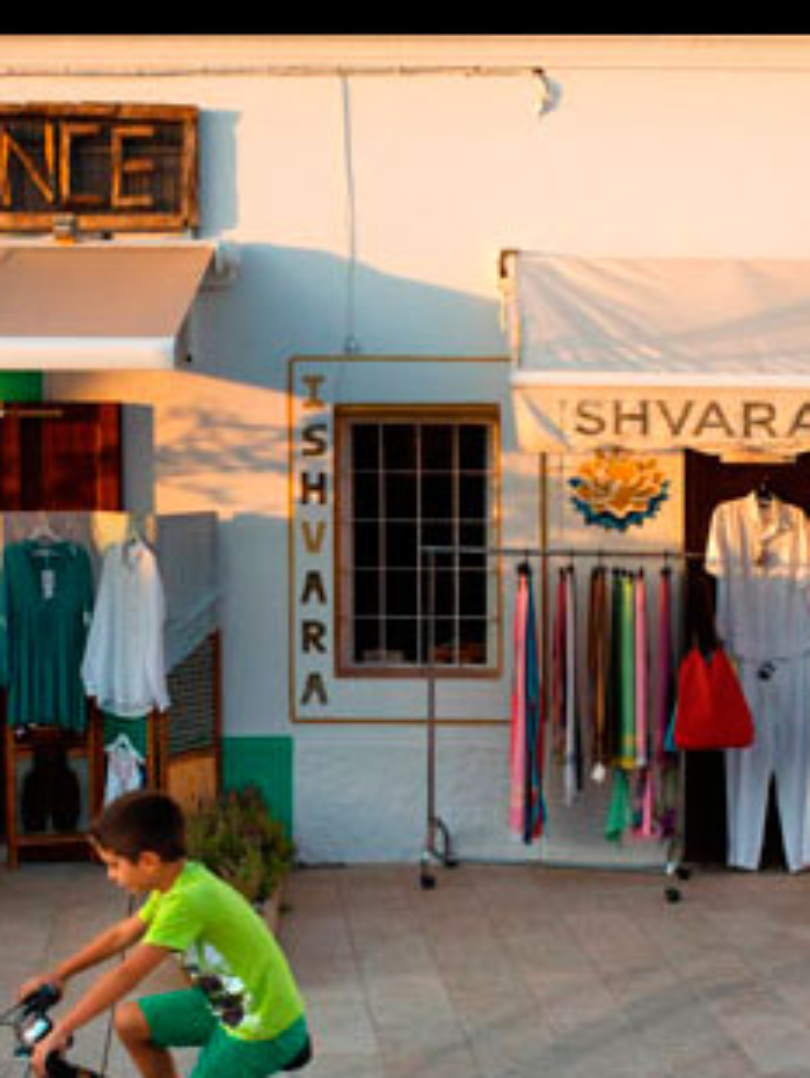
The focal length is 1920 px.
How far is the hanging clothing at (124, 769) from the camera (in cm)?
989.8
